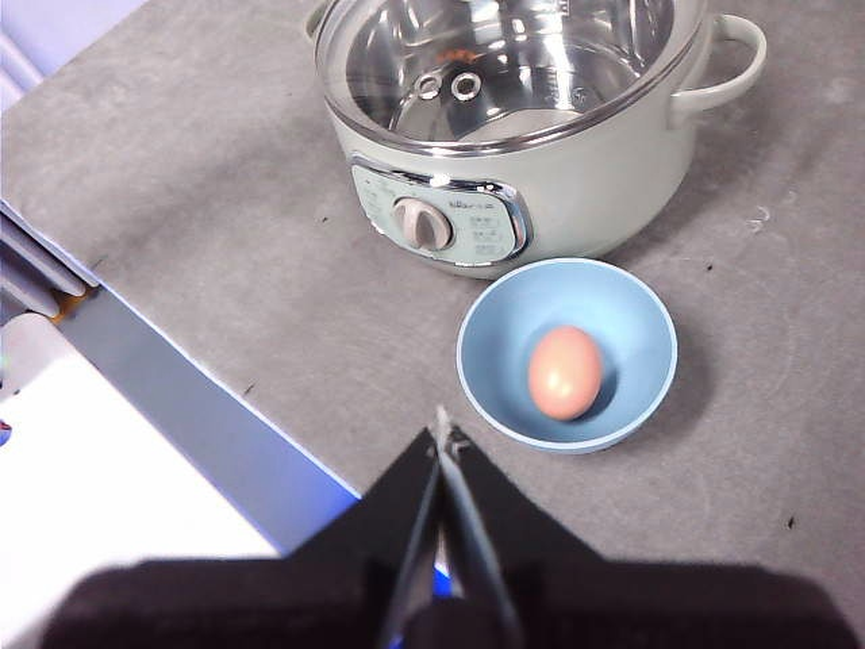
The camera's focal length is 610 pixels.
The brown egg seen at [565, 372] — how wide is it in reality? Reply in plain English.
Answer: The brown egg seen at [565, 372] is roughly 43 millimetres across.
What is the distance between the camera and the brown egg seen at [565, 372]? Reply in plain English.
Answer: Seen from the camera, the brown egg seen at [565, 372] lies at a depth of 351 millimetres.
